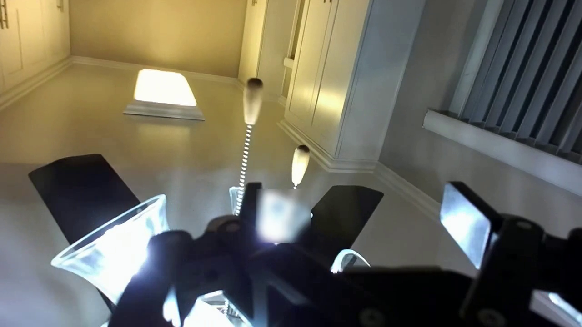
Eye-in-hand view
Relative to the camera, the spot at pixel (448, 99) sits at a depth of 1.66 metres.
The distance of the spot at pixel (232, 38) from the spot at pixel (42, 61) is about 2.09 metres.
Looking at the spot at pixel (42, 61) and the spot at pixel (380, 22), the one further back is the spot at pixel (42, 61).
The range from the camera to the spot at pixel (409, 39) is 1.87 metres.
